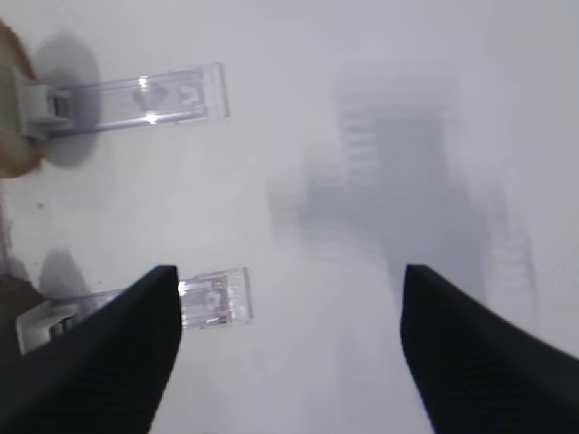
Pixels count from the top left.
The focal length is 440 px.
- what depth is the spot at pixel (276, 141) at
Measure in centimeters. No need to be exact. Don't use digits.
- Thirty-one centimetres.
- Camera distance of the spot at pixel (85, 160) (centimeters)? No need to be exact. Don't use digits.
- Thirty-one centimetres.
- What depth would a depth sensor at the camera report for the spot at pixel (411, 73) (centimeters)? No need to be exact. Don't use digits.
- Thirty-one centimetres.
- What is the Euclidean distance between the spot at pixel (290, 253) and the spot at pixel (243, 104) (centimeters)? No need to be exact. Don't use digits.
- Eleven centimetres.
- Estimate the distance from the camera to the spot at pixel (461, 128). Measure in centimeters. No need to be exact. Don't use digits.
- Thirty-one centimetres.
